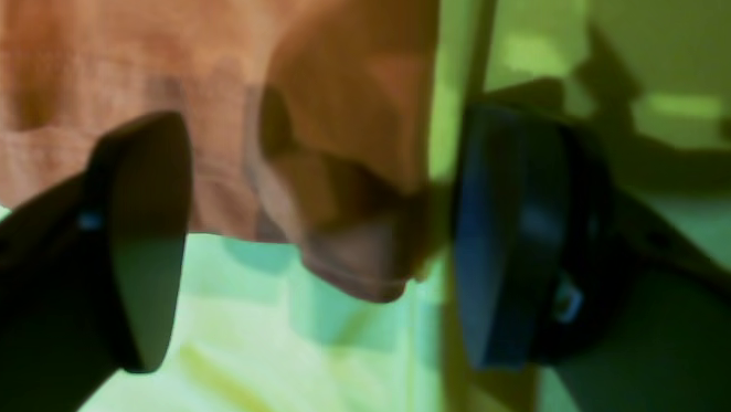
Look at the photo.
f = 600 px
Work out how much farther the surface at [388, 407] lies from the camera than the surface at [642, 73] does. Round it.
Relative to the camera, the surface at [388, 407] is deeper than the surface at [642, 73] by 0.05 meters.

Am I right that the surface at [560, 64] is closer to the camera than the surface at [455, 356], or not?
Yep

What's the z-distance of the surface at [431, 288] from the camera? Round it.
The depth of the surface at [431, 288] is 0.14 meters.

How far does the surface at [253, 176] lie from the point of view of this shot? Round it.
The range from the camera to the surface at [253, 176] is 0.14 meters.

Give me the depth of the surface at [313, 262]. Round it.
The depth of the surface at [313, 262] is 0.14 meters.

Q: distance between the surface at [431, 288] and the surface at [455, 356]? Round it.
The 3D distance between the surface at [431, 288] and the surface at [455, 356] comes to 0.02 meters.

